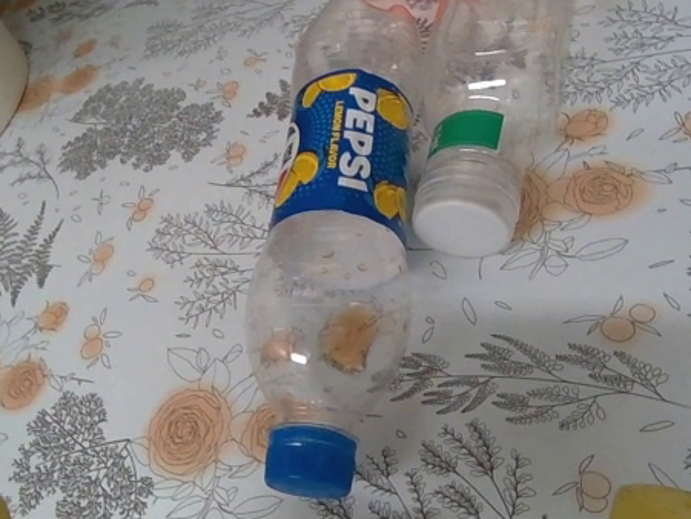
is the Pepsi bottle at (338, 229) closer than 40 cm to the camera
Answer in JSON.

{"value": true}

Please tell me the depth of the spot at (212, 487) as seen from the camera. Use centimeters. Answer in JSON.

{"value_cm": 23.8}

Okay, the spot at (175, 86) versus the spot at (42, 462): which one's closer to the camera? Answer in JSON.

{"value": "spot at (42, 462)"}

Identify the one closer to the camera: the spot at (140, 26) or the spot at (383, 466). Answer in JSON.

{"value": "spot at (383, 466)"}

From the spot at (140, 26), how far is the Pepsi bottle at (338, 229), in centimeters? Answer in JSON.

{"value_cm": 33.0}

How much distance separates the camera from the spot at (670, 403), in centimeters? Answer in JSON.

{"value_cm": 21.2}

